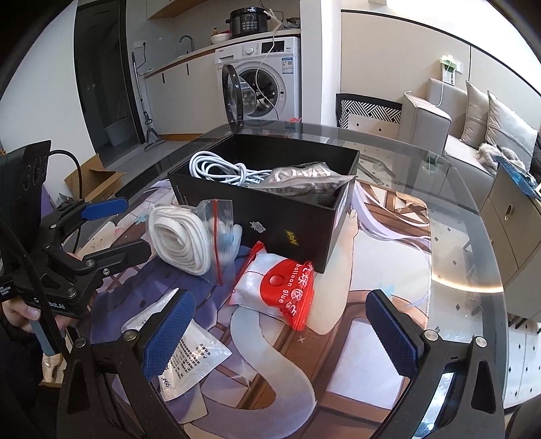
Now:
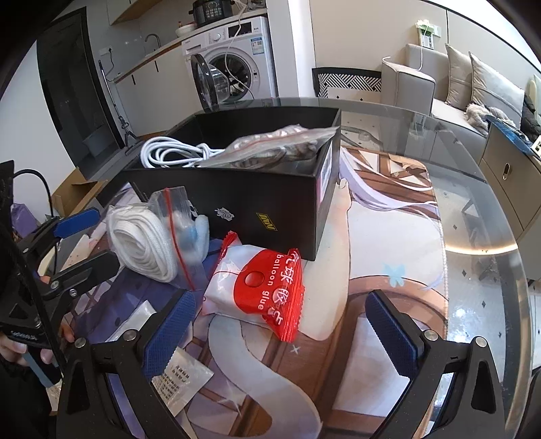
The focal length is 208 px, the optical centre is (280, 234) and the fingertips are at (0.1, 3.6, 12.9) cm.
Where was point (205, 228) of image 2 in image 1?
[239, 235]
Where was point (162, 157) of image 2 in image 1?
[207, 170]
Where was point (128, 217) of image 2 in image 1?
[173, 215]
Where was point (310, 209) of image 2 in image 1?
[326, 234]
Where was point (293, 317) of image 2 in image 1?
[304, 313]
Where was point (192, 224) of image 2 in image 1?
[230, 231]
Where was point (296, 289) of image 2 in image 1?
[307, 292]
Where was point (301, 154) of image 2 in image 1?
[325, 189]
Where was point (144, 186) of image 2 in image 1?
[185, 191]
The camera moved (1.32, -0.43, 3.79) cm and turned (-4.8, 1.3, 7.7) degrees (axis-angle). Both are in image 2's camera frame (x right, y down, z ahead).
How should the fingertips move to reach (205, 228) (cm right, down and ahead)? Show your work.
Match in image 1: (239, 235)
Lens distortion: too large to triangulate
Depth by eye ≈ 14.5 cm
Right of the camera ≈ -5.5 cm
Down from the camera ≈ -0.4 cm
From the fingertips = (right, down, depth) - fingertips = (-5.5, -0.4, 14.5) - (0.1, 3.6, 12.9) = (-5.6, -4.0, 1.6) cm
Between the fingers? no
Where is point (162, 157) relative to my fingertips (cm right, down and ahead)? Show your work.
Match in image 1: (207, 170)
Lens distortion: too large to triangulate
Depth by eye ≈ 14.5 cm
Right of the camera ≈ -9.8 cm
Down from the camera ≈ -6.4 cm
From the fingertips = (right, down, depth) - fingertips = (-9.8, -6.4, 14.5) - (0.1, 3.6, 12.9) = (-9.9, -10.0, 1.6) cm
Between the fingers? no
